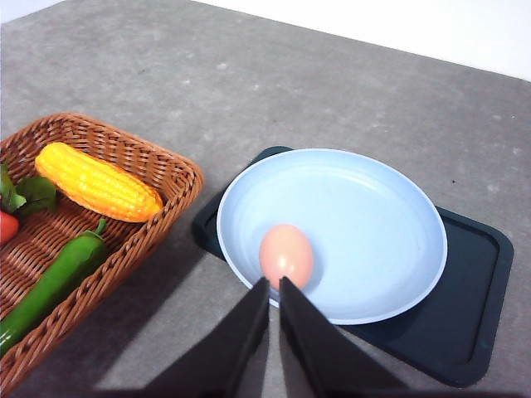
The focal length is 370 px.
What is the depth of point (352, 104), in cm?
51.6
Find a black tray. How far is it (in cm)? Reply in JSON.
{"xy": [445, 336], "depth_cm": 28.8}
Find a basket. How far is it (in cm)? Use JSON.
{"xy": [168, 172], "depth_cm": 34.4}
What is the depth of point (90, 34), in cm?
65.2
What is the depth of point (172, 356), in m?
0.276
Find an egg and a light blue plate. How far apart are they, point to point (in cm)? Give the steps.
Egg: at (286, 256), depth ~ 28.5 cm
Light blue plate: at (373, 228), depth ~ 35.1 cm
Gap in the image plane ~ 8.5 cm
Depth gap = 35.1 - 28.5 = 6.6 cm
Straight-line distance = sqrt(gap in the image plane**2 + depth gap**2) = sqrt(8.5**2 + 6.6**2) = 10.8 cm
